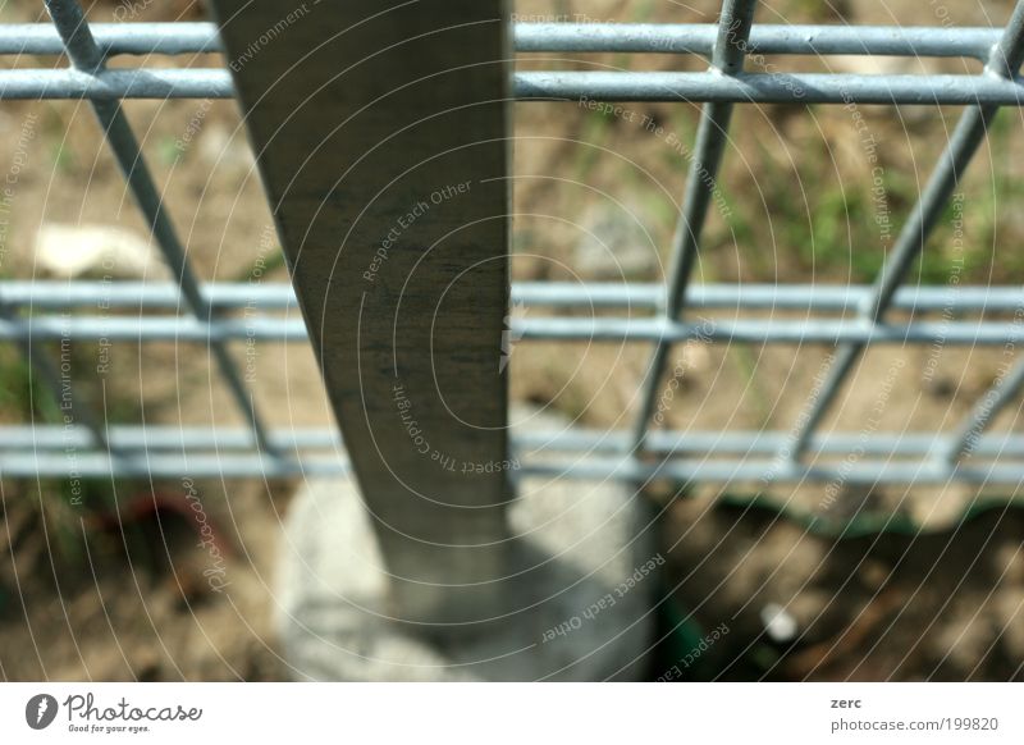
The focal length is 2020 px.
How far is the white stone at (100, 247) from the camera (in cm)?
67.9
